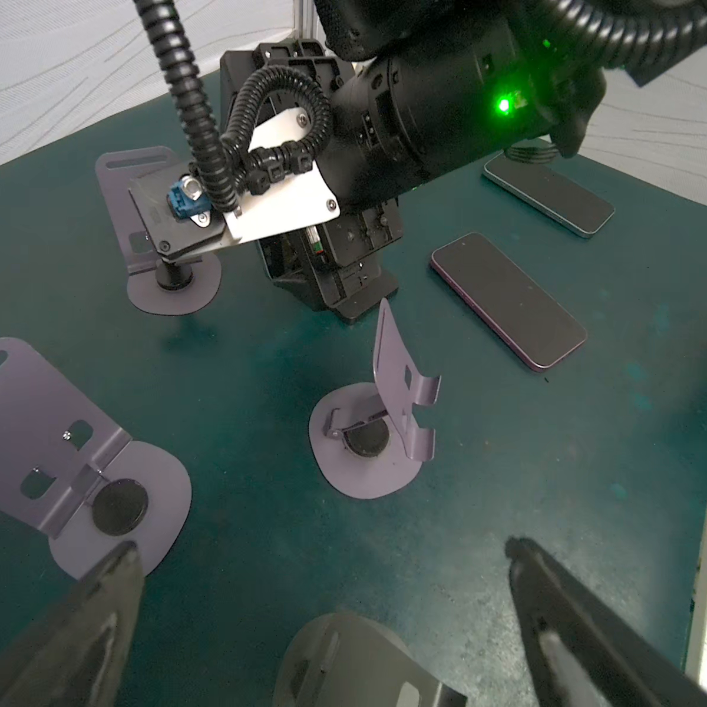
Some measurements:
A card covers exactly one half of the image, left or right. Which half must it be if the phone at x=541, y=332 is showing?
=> left
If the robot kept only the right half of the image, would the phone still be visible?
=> yes
